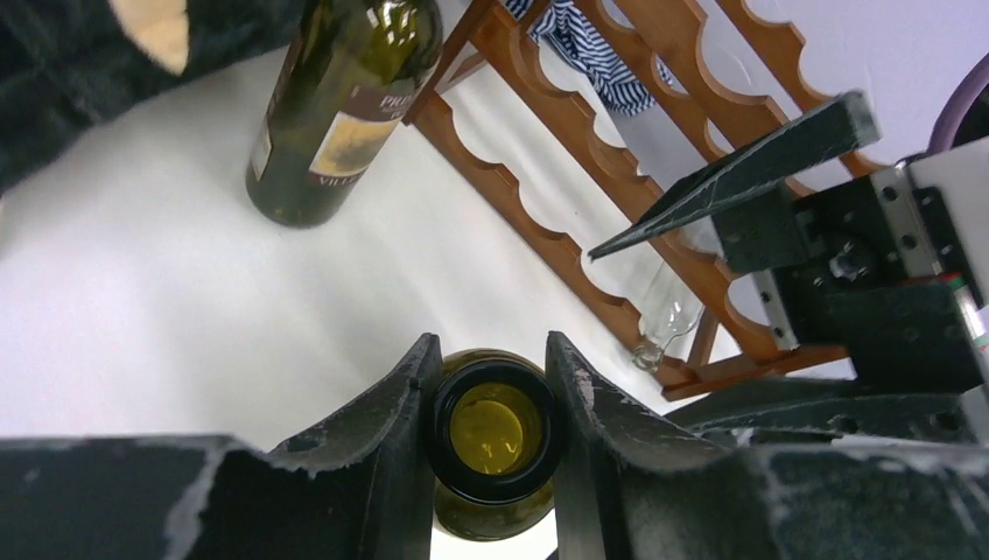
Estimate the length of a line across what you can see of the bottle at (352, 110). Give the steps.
True size ≈ 7.1 cm
Endpoints: (278, 78), (394, 128)
Size in the image = √((394 - 278)² + (128 - 78)²) = 126 px
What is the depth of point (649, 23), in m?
0.353
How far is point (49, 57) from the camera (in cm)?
23.9
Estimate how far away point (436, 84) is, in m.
0.464
